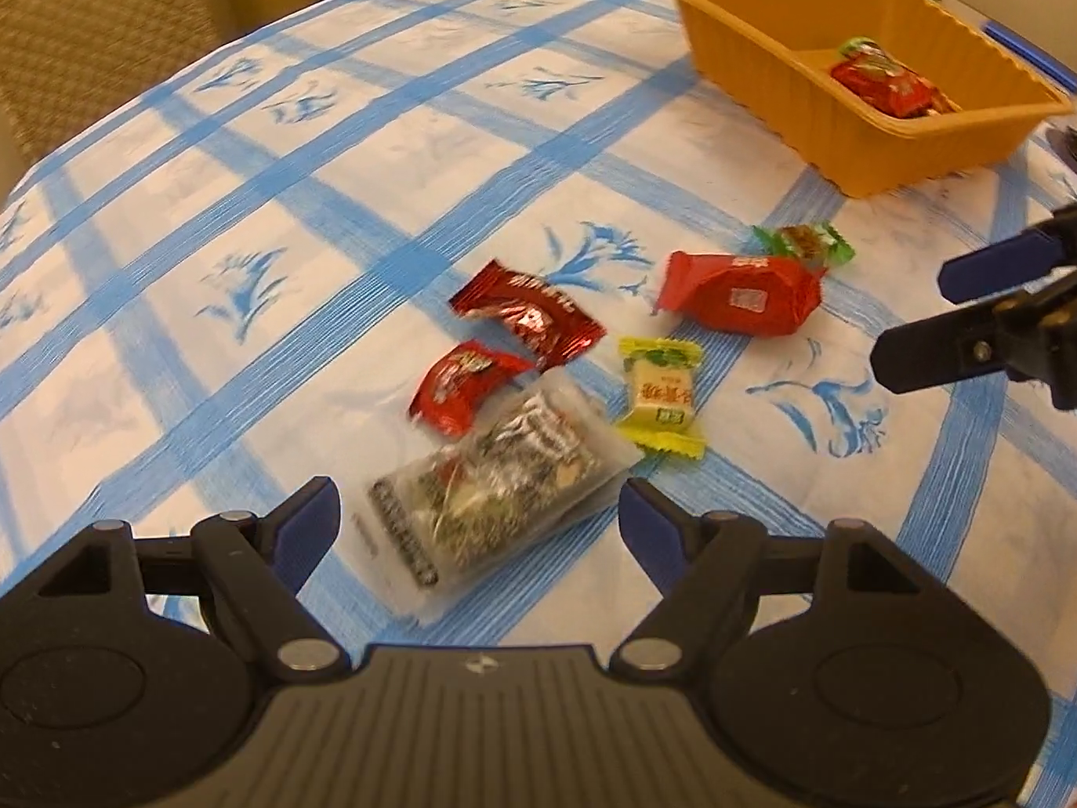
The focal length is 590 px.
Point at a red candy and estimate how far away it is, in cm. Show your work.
Pixel: (536, 310)
Opposite edges: (474, 278), (584, 351)
Size in pixels = sqrt((584 - 474)^2 + (351 - 278)^2) = 132 px
Real size: about 5.2 cm
Distance from the camera = focal length * real size / size in pixels = 590 * 5.2 / 132 = 23.2 cm
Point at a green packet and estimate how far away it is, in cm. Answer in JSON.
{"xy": [819, 246], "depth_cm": 22.3}
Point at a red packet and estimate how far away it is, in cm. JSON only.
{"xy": [759, 296], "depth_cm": 19.9}
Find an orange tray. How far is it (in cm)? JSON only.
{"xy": [785, 23], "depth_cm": 34.7}
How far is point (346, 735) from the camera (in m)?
0.047
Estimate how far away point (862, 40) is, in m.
0.333
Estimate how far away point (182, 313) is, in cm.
25.5
